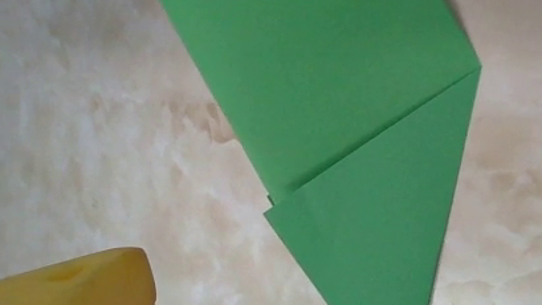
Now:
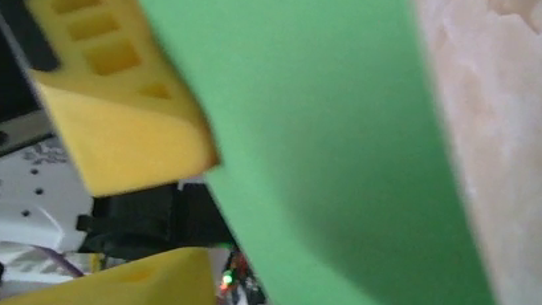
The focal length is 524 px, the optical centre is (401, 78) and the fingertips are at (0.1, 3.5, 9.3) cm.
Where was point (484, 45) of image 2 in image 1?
[215, 171]
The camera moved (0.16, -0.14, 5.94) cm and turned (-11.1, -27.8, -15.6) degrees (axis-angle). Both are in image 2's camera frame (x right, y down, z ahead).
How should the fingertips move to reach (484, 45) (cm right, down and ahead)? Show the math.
Same point in image 1: (215, 171)
Lens distortion: small, but the parallax is too slight for a reliable depth
Estimated depth: about 23.6 cm
Right of the camera = (x - centre x) * depth / focal length = (484 - 401) * 23.6 / 524 = 3.7 cm
Down from the camera = (y - centre y) * depth / focal length = (45 - 78) * 23.6 / 524 = -1.5 cm
From the fingertips = (right, down, depth) - fingertips = (3.7, -1.5, 23.6) - (0.1, 3.5, 9.3) = (3.6, -5.0, 14.3) cm
Between the fingers? no
